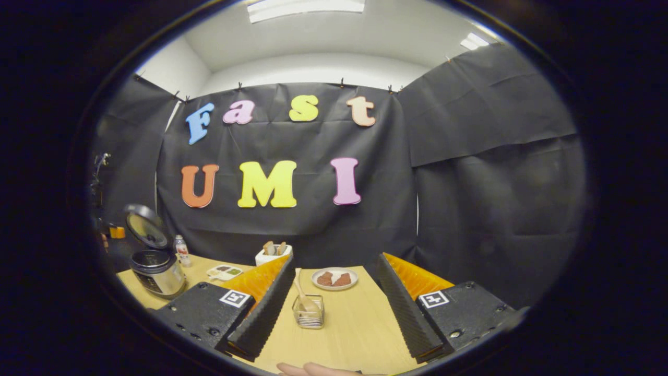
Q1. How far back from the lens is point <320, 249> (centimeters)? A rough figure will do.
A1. Around 92 cm

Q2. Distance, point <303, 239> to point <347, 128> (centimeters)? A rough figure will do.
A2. Around 83 cm

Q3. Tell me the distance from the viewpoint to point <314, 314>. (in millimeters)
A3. Around 319 mm

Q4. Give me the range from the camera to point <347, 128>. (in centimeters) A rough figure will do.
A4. Around 104 cm

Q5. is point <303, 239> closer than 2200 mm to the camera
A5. Yes

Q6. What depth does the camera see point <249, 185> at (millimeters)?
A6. Around 904 mm

